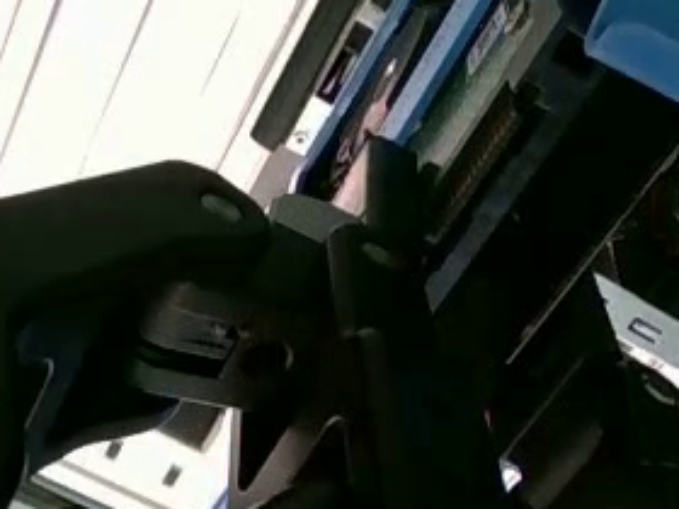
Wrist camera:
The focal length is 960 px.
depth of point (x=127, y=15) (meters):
0.464
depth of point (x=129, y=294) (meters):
0.098
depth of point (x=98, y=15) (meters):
0.466
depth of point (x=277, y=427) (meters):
0.113
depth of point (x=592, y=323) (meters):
0.130
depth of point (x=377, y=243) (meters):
0.116
